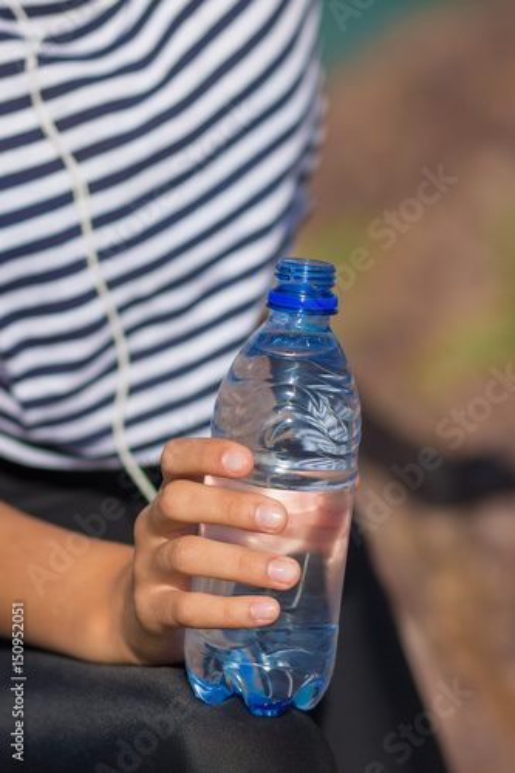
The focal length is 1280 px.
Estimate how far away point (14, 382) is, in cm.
74.7
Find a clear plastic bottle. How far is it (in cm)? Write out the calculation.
Location: (300, 475)
Edges: (266, 713), (310, 262)
Size in the image = √((310 - 266)² + (713 - 262)²) = 453 px
Physical size ≈ 21.0 cm
Distance from the camera = focal length · physical size / size in the image = 1280 · 21.0 / 453 = 59.3 cm
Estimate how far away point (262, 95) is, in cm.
78.1
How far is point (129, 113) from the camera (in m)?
0.725
